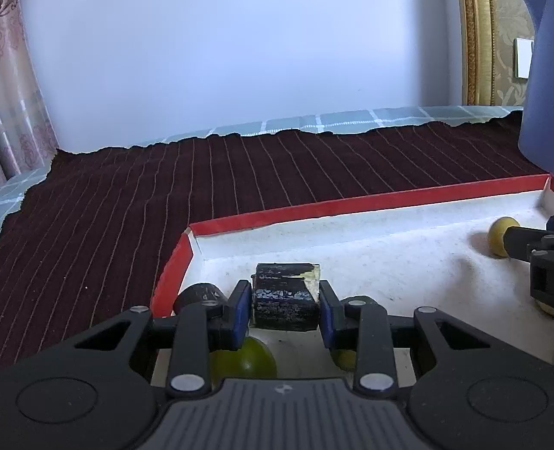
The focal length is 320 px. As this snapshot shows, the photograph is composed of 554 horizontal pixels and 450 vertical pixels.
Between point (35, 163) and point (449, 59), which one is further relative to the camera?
point (35, 163)

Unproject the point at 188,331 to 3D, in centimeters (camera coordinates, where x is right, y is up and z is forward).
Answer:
(-2.5, -3.0, 8.4)

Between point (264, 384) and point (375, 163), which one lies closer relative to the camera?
point (264, 384)

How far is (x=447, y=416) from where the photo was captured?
0.046m

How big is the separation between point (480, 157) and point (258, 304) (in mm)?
335

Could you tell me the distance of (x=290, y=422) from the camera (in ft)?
0.166

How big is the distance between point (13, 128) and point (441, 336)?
1.194m

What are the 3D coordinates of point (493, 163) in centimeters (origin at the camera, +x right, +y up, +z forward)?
(25.4, 7.0, 31.1)

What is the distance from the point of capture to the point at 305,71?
70.1 centimetres

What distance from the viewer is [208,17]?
647 mm

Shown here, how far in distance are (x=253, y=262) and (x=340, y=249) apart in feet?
0.212

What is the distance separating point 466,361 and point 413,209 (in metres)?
0.180

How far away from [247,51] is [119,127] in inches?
17.91

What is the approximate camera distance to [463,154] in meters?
0.335

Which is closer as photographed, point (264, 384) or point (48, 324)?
point (264, 384)

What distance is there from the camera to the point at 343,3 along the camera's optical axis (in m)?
0.588

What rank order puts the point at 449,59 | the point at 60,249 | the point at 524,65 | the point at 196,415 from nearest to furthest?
the point at 196,415 < the point at 60,249 < the point at 524,65 < the point at 449,59

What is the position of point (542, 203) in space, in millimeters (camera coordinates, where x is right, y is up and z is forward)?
(243, 17, 220)

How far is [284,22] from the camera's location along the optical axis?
638mm

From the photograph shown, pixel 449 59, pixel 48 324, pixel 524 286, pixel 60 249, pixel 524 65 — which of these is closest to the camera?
pixel 524 286

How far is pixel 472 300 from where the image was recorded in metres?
0.174

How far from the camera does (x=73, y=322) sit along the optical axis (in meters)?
0.208

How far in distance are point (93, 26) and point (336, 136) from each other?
78.7 centimetres
